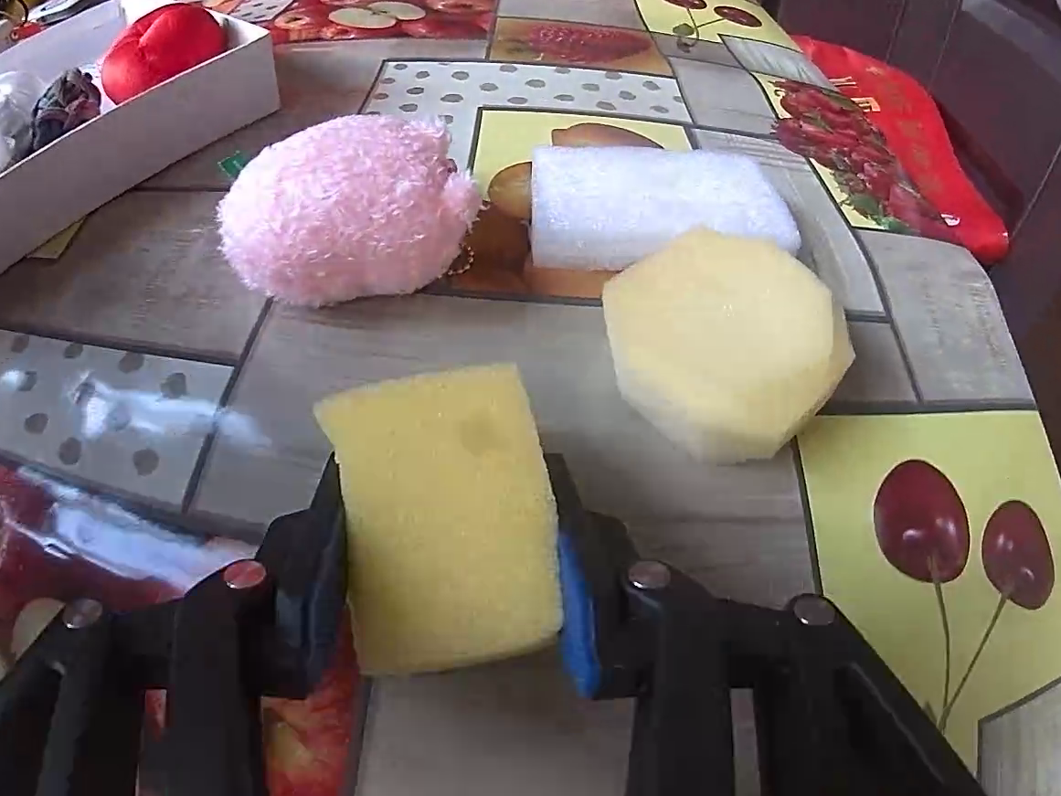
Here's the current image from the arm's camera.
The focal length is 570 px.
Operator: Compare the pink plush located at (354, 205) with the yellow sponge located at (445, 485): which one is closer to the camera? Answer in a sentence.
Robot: Of the pink plush located at (354, 205) and the yellow sponge located at (445, 485), the lower depth value goes to the yellow sponge.
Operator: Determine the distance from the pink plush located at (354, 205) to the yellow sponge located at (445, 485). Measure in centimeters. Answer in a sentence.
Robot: Taking depth into account, the pink plush located at (354, 205) and the yellow sponge located at (445, 485) are 7.8cm apart.
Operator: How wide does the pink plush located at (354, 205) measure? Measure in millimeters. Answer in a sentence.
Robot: The physical width of the pink plush located at (354, 205) comes out to 51mm.
